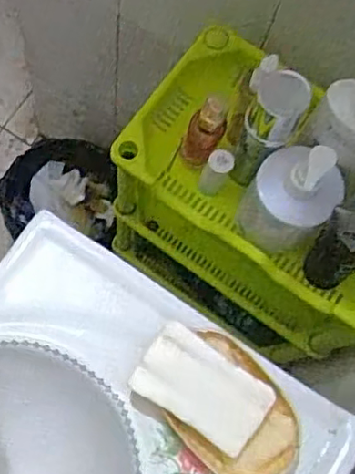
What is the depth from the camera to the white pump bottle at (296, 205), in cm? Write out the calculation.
Edge pixels: (241, 198), (343, 198)
Physical size across the view ≈ 9.6 cm
Apparent size = 343 - 241 = 102 px
Focal length ≈ 620 px
Depth = focal length * physical size / apparent size = 620 * 9.6 / 102 = 58.4 cm
